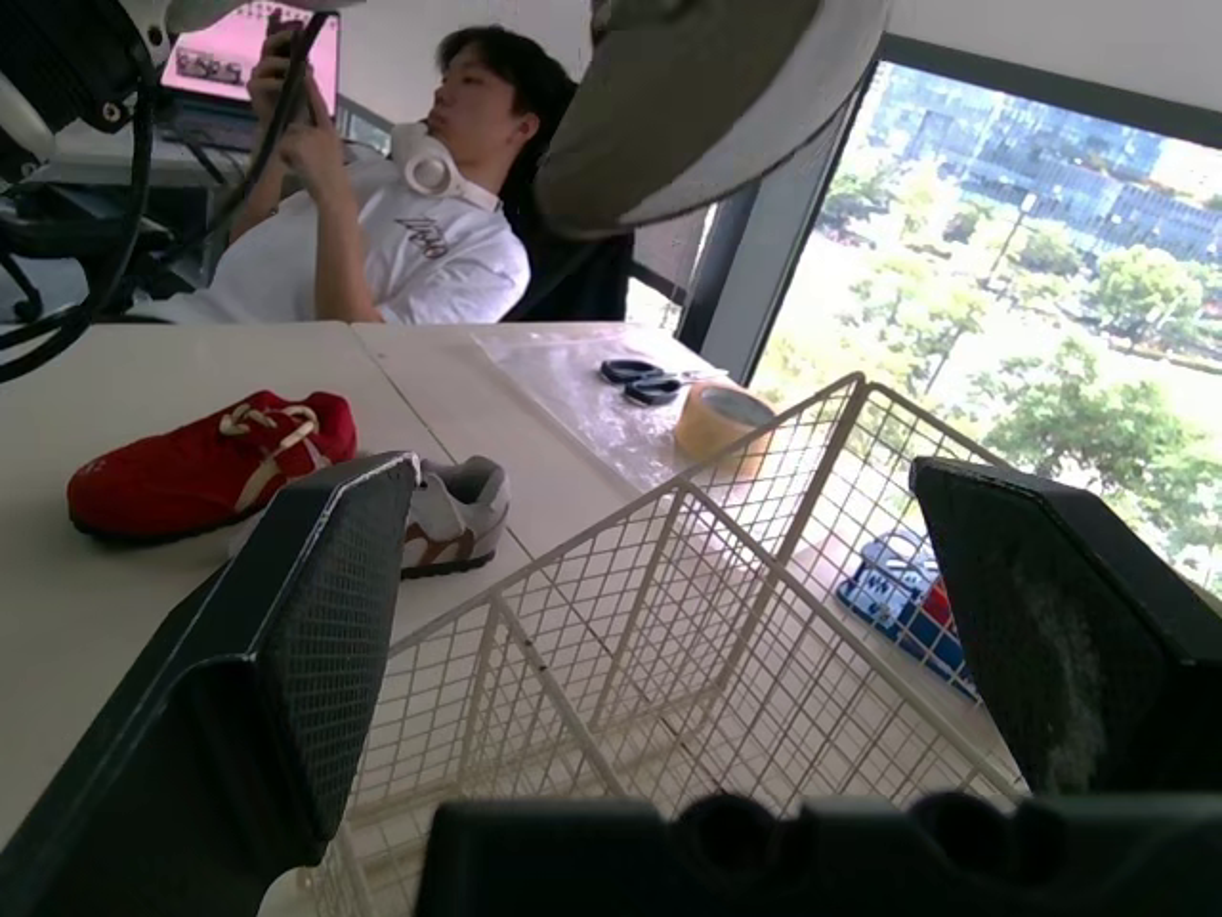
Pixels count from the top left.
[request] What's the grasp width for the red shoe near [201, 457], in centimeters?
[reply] 6.5 centimeters
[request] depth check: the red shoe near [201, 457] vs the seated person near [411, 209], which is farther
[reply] the seated person
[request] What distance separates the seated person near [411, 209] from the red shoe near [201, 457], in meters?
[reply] 0.687 meters
